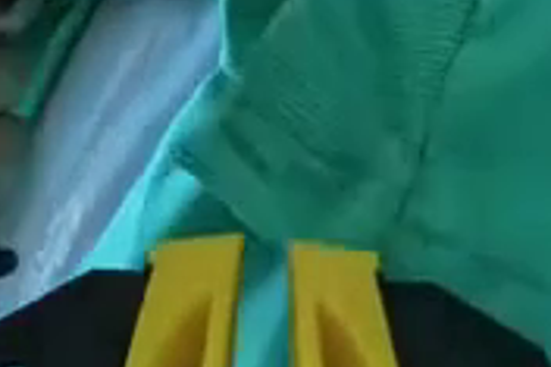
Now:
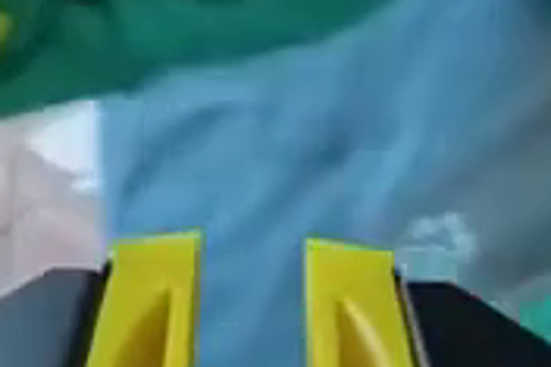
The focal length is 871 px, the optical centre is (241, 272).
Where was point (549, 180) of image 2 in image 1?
[118, 139]
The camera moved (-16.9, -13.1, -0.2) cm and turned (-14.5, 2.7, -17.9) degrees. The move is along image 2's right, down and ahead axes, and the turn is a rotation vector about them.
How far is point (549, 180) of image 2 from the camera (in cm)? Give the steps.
In image 1: (118, 139)
Lens distortion: too large to triangulate
Estimated depth ≈ 36.0 cm
